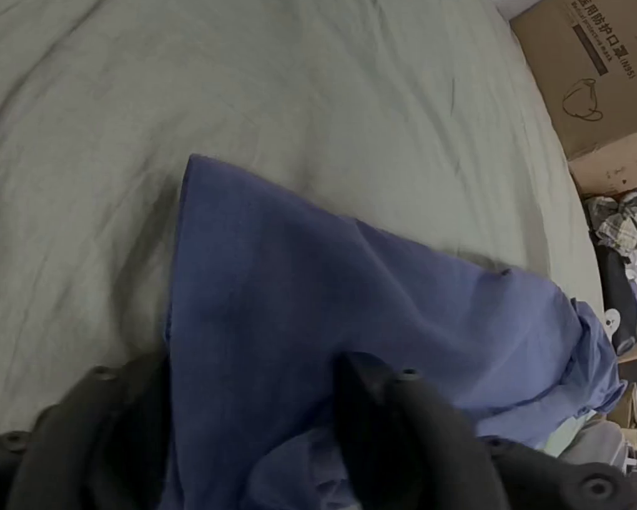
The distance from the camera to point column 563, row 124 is 80 centimeters.
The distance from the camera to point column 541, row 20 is 90 centimeters.
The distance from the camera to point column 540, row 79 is 86 centimeters.
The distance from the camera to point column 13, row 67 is 8 centimeters.
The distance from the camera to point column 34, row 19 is 8 centimeters.
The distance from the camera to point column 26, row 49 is 8 centimeters.
